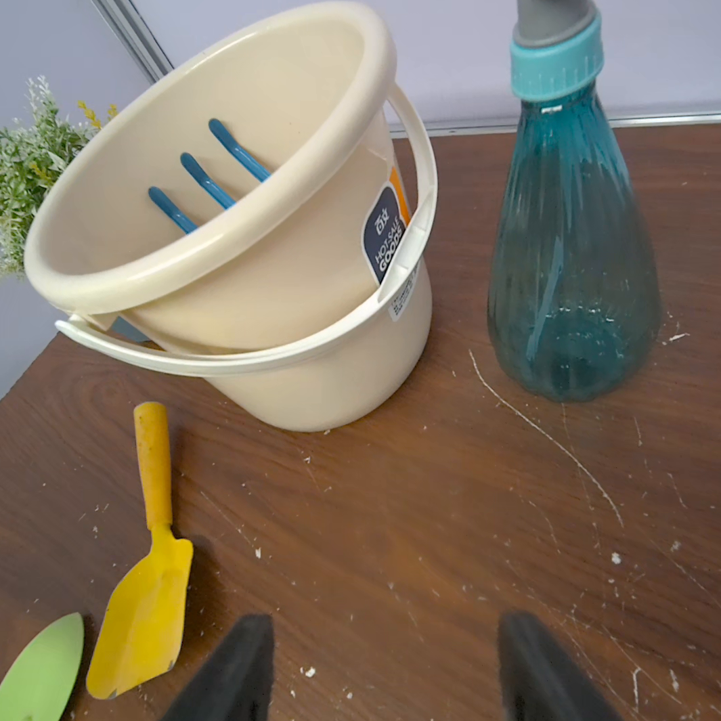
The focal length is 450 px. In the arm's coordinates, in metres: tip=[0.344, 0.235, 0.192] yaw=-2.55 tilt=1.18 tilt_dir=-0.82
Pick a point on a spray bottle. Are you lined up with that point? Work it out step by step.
Spray bottle: at (572, 265)
Spot straight below the gripper: (490, 717)
Error right in the image ≈ 0.080 m
Error up in the image ≈ 0.155 m
Image right, in the arm's axes = (cos(yaw), sin(yaw)) = (cos(-2.55), sin(-2.55)) = (-0.830, -0.558)
Image up, in the arm's axes = (-sin(yaw), cos(yaw)) = (0.558, -0.830)
Move = error right * image right + error up * image up = 0.080 * (-0.830, -0.558) + 0.155 * (0.558, -0.830) = (0.020, -0.173) m
Target = tip + move = (0.344, 0.235) + (0.020, -0.173) = (0.364, 0.062) m
Length of the move = sqrt(0.020^2 + (-0.173)^2) = 0.174 m
Lined up (within 0.02 m)? 0.174 >= 0.02, so no
